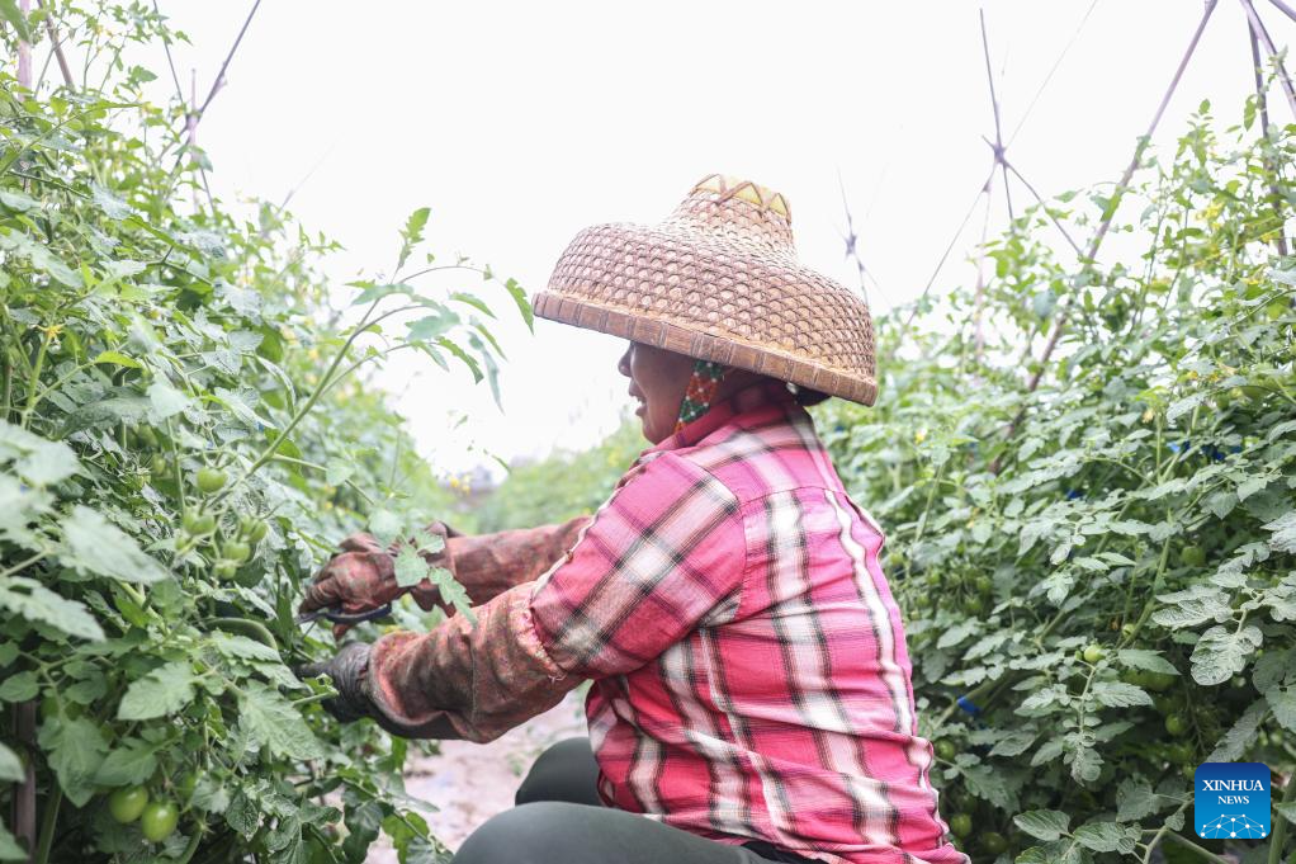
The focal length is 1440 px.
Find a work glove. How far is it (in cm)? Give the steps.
Position in the image: (363, 579)
Endpoints: (298, 608), (457, 534)
Span in the image = √((457 - 298)² + (608 - 534)²) = 175 px
Real span ≈ 21.8 cm
Distance = focal length · real span / span in the image = 1440 · 21.8 / 175 = 179.4 cm
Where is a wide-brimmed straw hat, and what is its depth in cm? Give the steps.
Position in the image: (718, 291)
Endpoints: (568, 249), (871, 335)
Span in the image = √((871 - 568)² + (335 - 249)²) = 315 px
Real span ≈ 37.7 cm
Distance = focal length · real span / span in the image = 1440 · 37.7 / 315 = 172.3 cm
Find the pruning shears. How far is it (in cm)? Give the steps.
Position in the image: (345, 617)
Endpoints: (296, 619), (391, 613)
Span in the image = √((391 - 296)² + (619 - 613)²) = 95 px
Real span ≈ 12.0 cm
Distance = focal length · real span / span in the image = 1440 · 12.0 / 95 = 181.9 cm
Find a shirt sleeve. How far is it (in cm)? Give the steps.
Position in the image: (643, 572)
Endpoints: (554, 664), (725, 486)
Span in the image = √((725 - 554)² + (664 - 486)²) = 247 px
Real span ≈ 27.3 cm
Distance = focal length · real span / span in the image = 1440 · 27.3 / 247 = 159.2 cm
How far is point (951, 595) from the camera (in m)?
2.152
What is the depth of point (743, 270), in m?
1.721
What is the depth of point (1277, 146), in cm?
201.8
